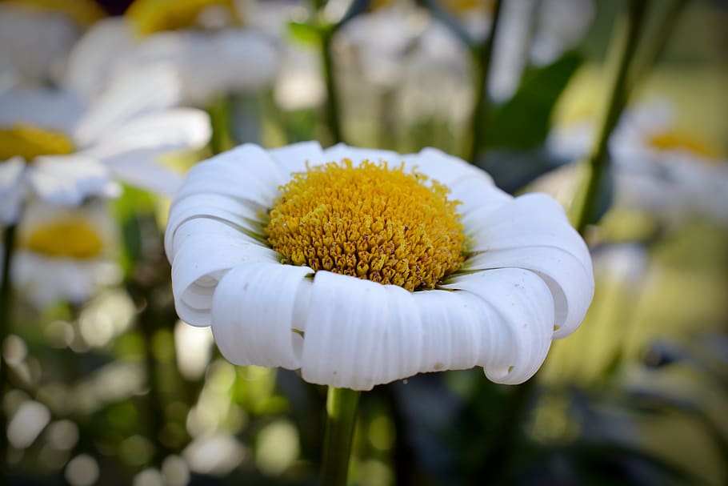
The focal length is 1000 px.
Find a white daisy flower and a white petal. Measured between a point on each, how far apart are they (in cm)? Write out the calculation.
White daisy flower: pixel (398, 254), depth: about 12.5 cm
White petal: pixel (538, 253), depth: about 12.3 cm
Gap in the image plane: about 1.7 cm
Depth gap = 12.5 - 12.3 = 0.2 cm
Straight-line distance = sqrt(gap in the image plane^2 + depth gap^2) = sqrt(1.7^2 + 0.2^2) = 1.7 cm
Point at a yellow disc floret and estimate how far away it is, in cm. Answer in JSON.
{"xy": [368, 223], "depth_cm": 12.7}
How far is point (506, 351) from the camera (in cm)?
11.2
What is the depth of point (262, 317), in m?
0.11
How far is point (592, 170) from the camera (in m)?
0.17
